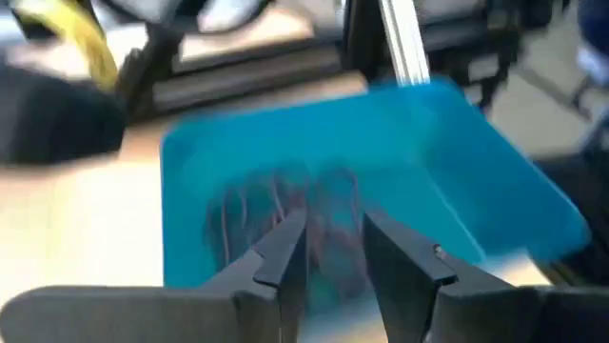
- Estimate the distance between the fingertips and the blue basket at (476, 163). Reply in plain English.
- The distance from the fingertips to the blue basket at (476, 163) is 5.2 inches.
